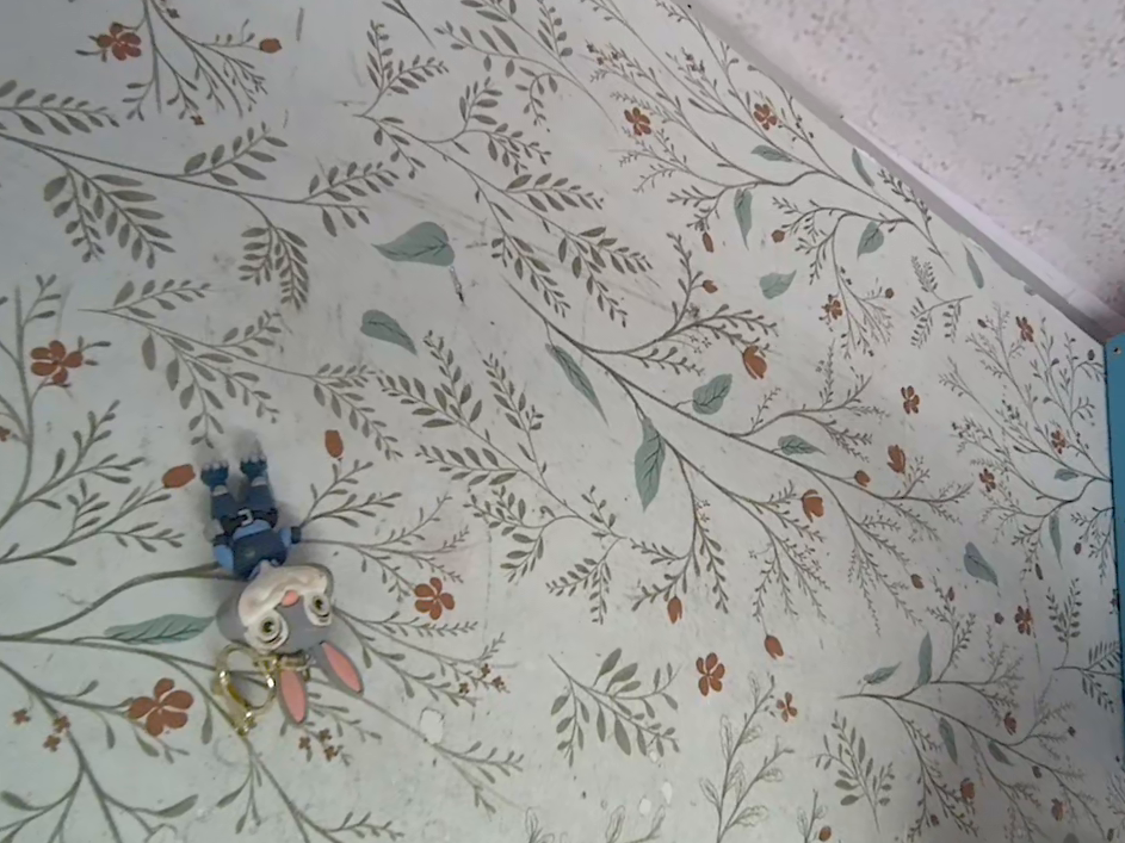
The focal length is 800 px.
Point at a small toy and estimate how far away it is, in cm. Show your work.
Pixel: (277, 617)
Edges: (226, 465), (301, 722)
Size in pixels = √((301 − 226)² + (722 − 465)²) = 268 px
True size ≈ 8.7 cm
Distance = focal length × true size ÷ size in pixels = 800 × 8.7 ÷ 268 = 26.0 cm
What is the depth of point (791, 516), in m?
0.405
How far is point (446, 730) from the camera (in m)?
0.291
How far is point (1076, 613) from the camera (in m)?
0.517
